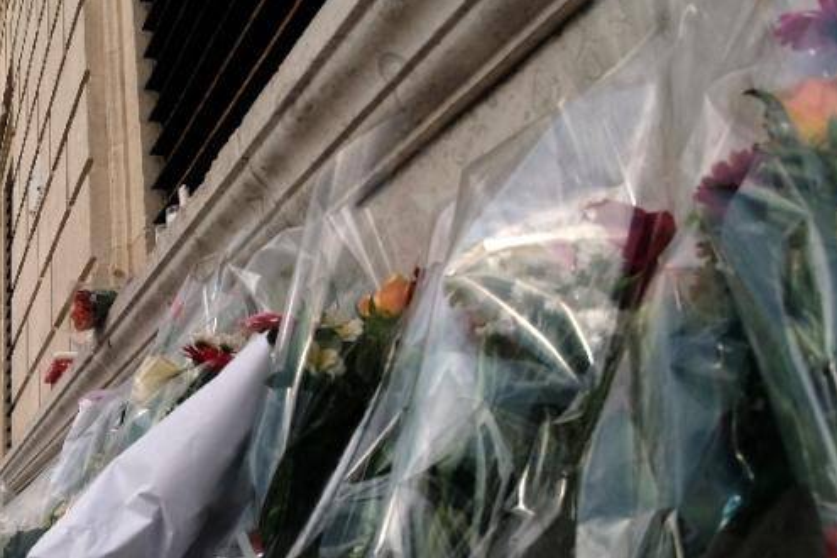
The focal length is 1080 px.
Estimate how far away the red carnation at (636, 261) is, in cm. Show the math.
Endpoints: (622, 202), (622, 309)
True span ≈ 12.5 cm
Span in the image = 309 - 202 = 107 px
Depth = focal length · true span / span in the image = 1080 · 12.5 / 107 = 126.2 cm
